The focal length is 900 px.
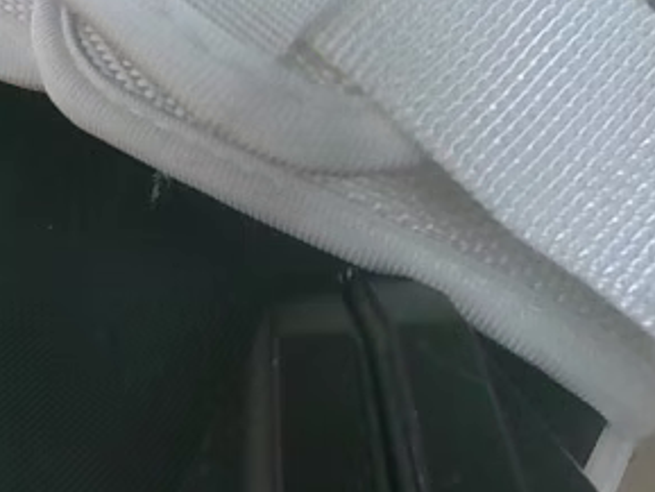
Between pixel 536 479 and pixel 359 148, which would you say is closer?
pixel 536 479

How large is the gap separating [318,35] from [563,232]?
0.099 feet

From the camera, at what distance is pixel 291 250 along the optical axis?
0.328ft

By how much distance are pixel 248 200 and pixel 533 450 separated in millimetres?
41

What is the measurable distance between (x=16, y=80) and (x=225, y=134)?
0.03 metres

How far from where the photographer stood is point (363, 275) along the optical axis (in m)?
0.08

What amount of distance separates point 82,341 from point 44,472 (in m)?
0.01

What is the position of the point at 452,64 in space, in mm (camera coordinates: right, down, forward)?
(12, -18, 88)

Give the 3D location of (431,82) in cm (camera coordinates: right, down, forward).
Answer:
(1.0, -1.6, 8.8)

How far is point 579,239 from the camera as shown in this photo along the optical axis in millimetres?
85

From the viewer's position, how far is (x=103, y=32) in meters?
0.09

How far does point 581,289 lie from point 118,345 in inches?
1.94

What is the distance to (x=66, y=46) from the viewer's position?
94mm

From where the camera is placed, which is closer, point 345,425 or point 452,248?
point 345,425

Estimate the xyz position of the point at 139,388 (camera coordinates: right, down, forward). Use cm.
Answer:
(-2.0, 1.5, 9.4)

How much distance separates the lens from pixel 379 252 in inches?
3.61

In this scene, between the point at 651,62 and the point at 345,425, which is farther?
the point at 651,62

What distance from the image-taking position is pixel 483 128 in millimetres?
88

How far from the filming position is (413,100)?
0.09 metres

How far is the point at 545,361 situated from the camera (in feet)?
0.30
